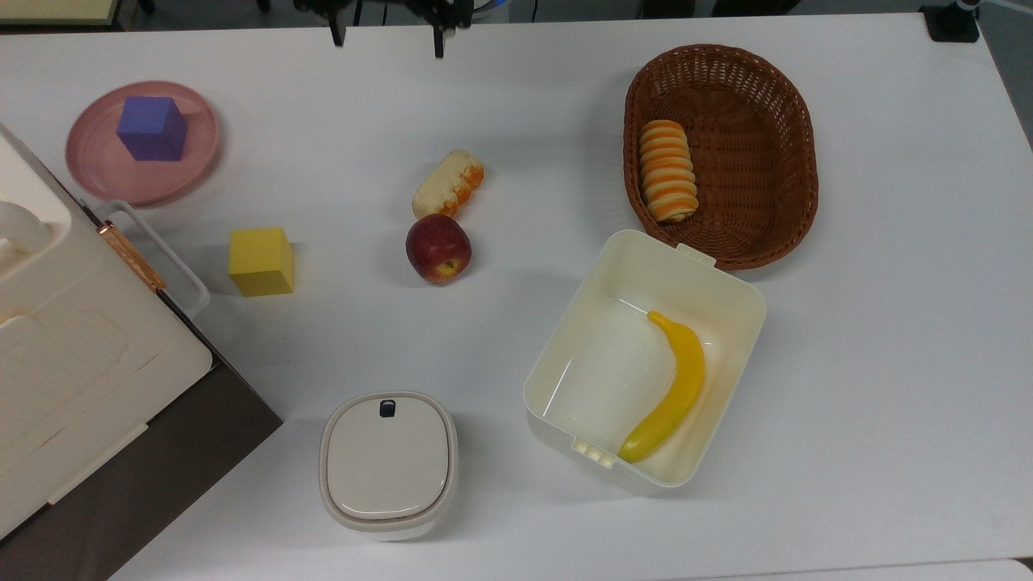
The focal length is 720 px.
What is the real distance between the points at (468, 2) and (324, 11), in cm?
12.3
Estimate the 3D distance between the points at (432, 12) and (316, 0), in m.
0.101
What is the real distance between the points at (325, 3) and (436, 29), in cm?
9.4
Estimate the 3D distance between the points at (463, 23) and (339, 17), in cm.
11.6
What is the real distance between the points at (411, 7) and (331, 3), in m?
0.070
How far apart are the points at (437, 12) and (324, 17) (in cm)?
9.8
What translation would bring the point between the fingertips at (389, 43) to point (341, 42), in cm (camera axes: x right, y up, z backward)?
-4.2, -0.1, 0.8
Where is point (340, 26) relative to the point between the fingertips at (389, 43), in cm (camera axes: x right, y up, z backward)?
-4.1, 1.0, 1.8
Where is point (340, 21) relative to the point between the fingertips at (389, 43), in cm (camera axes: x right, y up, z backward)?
-4.1, 1.3, 2.0
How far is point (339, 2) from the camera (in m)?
0.599
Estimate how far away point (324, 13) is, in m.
0.617
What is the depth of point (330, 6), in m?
0.610
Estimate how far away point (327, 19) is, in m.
0.633
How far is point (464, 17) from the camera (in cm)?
60.9
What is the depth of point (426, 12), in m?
0.601
